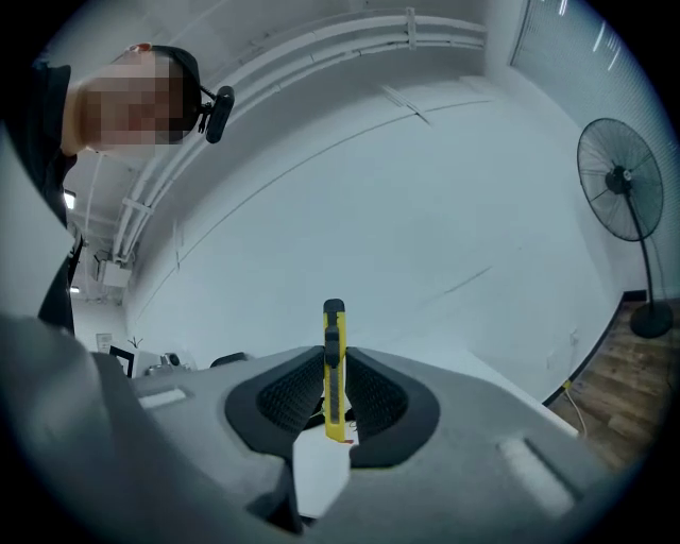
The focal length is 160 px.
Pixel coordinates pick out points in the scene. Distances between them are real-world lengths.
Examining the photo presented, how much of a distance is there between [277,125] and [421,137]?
1189 millimetres

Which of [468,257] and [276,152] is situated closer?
[468,257]

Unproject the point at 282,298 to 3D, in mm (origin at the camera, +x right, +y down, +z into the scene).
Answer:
(-323, 153, 874)

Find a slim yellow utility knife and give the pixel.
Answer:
(335,341)

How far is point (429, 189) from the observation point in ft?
2.332

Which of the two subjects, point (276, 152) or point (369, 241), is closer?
point (369, 241)

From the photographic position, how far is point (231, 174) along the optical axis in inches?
44.91

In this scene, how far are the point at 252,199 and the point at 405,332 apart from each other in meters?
1.266

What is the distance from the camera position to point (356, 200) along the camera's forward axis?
808 millimetres

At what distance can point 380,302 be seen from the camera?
2.400ft

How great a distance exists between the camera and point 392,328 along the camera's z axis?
0.703m

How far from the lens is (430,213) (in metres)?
0.703

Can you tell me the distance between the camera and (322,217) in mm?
850

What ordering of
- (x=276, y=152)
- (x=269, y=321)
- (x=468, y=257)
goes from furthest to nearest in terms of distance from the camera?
(x=276, y=152), (x=269, y=321), (x=468, y=257)

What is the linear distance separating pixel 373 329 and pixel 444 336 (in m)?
0.338

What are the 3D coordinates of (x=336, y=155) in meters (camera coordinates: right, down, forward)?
(-0.018, -0.714, 0.868)

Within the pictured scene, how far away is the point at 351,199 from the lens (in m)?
0.816

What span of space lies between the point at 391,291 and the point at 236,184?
1.408m
